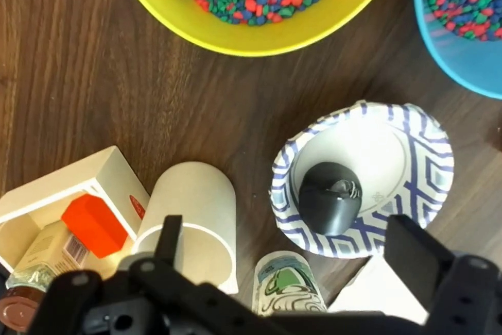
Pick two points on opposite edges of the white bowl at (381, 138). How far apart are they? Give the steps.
Physical size ≈ 14.6 cm
Opposite edges: (280, 228), (442, 131)
Apparent size = √((442 - 280)² + (228 - 131)²) = 189 px
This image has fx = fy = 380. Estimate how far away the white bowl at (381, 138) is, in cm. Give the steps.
Distance from the camera = focal length · physical size / apparent size = 380 · 14.6 / 189 = 29.4 cm
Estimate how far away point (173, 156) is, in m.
0.35
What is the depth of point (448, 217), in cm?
37.2
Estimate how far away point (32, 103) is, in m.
0.33
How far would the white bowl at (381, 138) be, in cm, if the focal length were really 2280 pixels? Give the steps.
Distance from the camera = focal length · physical size / apparent size = 2280 · 14.6 / 189 = 176.1 cm
